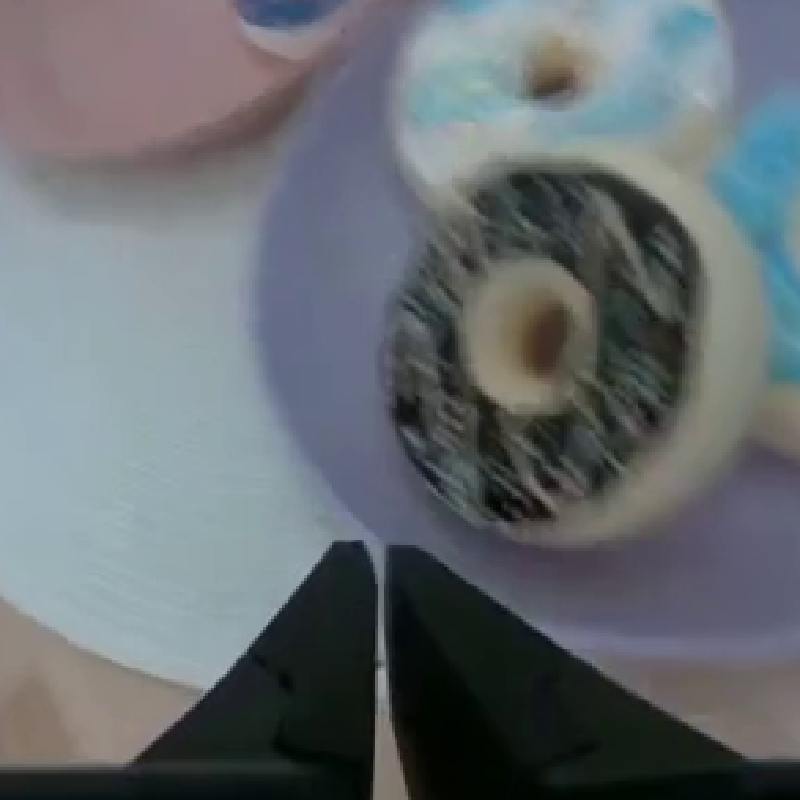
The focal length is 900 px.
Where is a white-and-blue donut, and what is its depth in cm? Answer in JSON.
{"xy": [606, 6], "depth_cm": 21.2}
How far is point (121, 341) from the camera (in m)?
0.271
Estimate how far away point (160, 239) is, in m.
0.281
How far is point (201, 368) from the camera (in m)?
0.256
